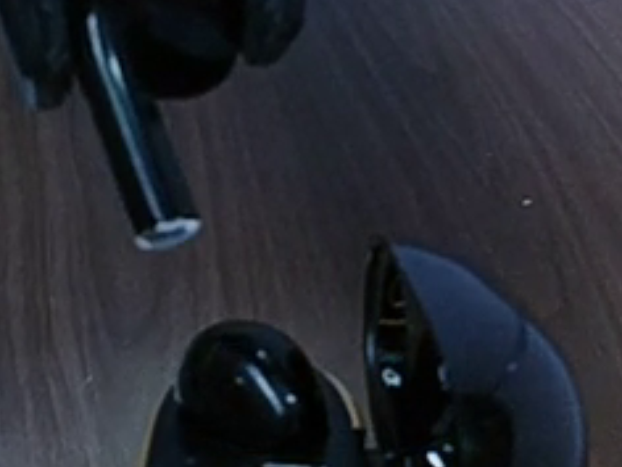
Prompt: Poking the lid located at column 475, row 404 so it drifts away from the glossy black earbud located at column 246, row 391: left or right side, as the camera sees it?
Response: left

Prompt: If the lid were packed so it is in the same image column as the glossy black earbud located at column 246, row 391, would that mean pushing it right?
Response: no

